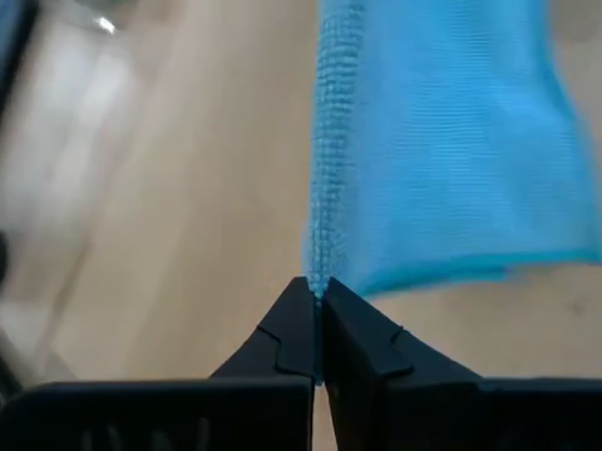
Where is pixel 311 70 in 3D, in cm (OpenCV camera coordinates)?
(0.6, -10.1, 26.7)

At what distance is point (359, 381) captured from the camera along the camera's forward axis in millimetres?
66

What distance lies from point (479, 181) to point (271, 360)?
0.163 m

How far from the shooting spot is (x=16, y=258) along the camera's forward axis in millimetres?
408

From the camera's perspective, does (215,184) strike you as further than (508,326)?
Yes

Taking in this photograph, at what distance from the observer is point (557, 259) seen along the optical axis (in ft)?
0.622

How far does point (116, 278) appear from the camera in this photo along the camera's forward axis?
33.0 cm

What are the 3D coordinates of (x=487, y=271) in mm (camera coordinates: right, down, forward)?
(88, 22, 199)

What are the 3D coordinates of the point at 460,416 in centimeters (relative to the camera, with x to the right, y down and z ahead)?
(1.5, 1.8, 3.8)

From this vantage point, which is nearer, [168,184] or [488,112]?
[488,112]

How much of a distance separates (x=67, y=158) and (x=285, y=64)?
251 mm

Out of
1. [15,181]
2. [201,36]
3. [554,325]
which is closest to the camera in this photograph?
[554,325]

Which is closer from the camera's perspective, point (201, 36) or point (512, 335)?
point (512, 335)

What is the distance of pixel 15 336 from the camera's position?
0.390 meters

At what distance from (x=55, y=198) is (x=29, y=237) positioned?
0.184 feet

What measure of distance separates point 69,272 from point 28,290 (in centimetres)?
7.2

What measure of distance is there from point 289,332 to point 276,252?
189 mm

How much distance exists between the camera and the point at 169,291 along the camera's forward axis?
29.9 centimetres

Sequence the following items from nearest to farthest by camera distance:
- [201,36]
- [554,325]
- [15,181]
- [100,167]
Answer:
[554,325] < [201,36] < [100,167] < [15,181]

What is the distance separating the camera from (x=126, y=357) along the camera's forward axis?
312mm

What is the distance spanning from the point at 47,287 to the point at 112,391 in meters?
0.415

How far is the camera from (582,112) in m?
0.195

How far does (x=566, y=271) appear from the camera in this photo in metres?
0.189
